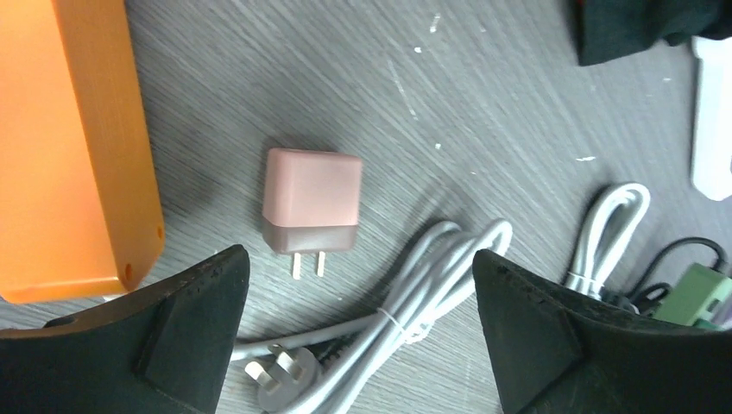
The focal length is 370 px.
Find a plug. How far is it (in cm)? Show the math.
Position in the image: (293, 373)
Endpoints: (257, 392), (309, 352)
Size in pixels = √((309 - 257)² + (392 - 352)²) = 66 px
Actual size ≈ 3.2 cm
Distance from the camera = focal length · actual size / size in pixels = 370 · 3.2 / 66 = 17.9 cm
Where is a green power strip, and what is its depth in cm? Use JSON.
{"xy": [703, 289], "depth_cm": 36.2}
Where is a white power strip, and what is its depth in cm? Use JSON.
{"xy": [712, 51], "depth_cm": 32.7}
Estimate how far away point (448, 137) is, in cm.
22.6
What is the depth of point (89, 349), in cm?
6.3
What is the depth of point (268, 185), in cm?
16.4
